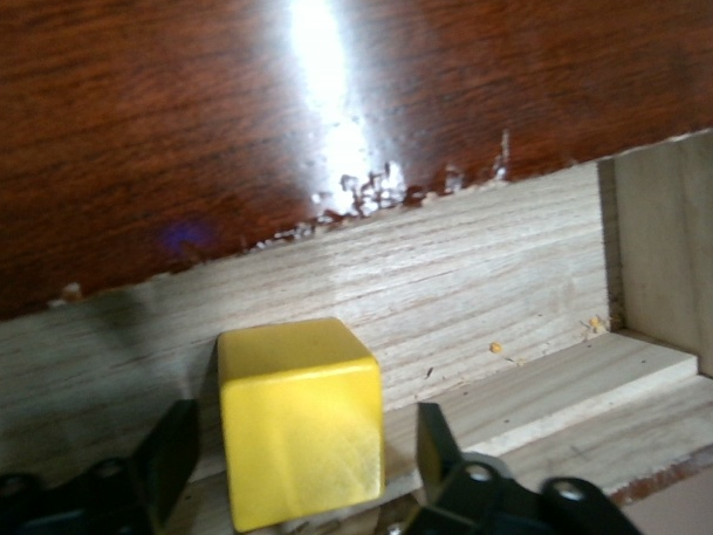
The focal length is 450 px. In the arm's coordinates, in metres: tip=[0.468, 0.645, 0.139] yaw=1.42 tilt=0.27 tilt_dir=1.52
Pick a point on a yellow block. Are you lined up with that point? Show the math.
Yellow block: at (302, 418)
Spot straight below the gripper: (311, 420)
Offset right in the picture ≈ -0.007 m
Offset up in the picture ≈ 0.013 m
Picture right, in the arm's axes = (cos(yaw), sin(yaw)) = (cos(1.42), sin(1.42)) = (0.150, 0.989)
Picture up, in the arm's axes = (-sin(yaw), cos(yaw)) = (-0.989, 0.150)
Move = offset right × picture right + offset up × picture up = -0.007 × (0.150, 0.989) + 0.013 × (-0.989, 0.150) = (-0.014, -0.005) m
New position = tip + move = (0.468, 0.645) + (-0.014, -0.005) = (0.454, 0.640) m
Length of the move = √((-0.014)² + (-0.005)²) = 0.015 m
Lined up (within 0.02 m)? 0.015 < 0.02, so yes
